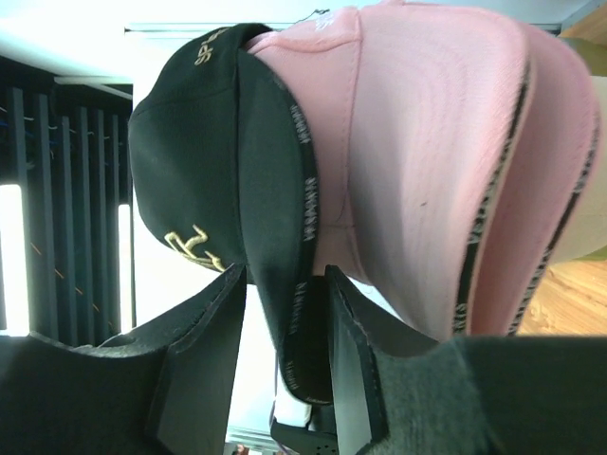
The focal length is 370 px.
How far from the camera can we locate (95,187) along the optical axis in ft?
8.147

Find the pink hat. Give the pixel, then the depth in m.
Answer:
(427, 142), 0.105 m

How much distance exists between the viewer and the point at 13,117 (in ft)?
6.002

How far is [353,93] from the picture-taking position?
13.4 centimetres

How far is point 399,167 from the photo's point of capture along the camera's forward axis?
11.3 centimetres

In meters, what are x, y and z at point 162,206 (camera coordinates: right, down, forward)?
(-0.065, -0.009, 0.173)

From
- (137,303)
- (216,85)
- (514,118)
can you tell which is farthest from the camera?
(137,303)

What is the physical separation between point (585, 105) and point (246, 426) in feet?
3.606

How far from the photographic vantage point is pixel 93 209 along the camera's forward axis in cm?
249.7

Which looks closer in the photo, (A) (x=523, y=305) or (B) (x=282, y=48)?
(A) (x=523, y=305)

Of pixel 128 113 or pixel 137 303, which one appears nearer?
pixel 137 303

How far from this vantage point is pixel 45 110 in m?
1.998

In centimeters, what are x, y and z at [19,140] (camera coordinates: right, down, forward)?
(-142.9, -42.8, 185.4)

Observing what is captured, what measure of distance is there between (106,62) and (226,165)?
6.349ft

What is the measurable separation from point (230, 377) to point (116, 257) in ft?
9.537

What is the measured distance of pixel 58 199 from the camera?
219.2 cm

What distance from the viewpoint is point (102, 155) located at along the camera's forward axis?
2.468m

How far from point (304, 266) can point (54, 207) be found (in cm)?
253.3
